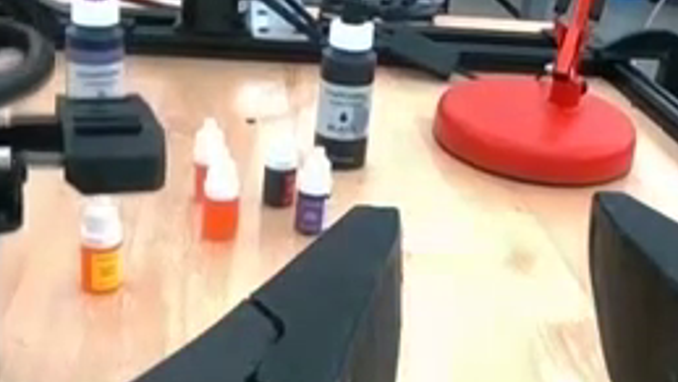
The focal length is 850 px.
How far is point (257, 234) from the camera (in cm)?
45.8
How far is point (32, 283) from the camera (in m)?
0.389
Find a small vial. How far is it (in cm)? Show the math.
Pixel: (221, 197)
Endpoints: (221, 158), (221, 242)
Size in pixels = 242 - 158 = 84 px
Actual size ~ 4.4 cm
Distance from the camera = focal length * actual size / size in pixels = 850 * 4.4 / 84 = 44.5 cm
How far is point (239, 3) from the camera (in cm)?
72.9
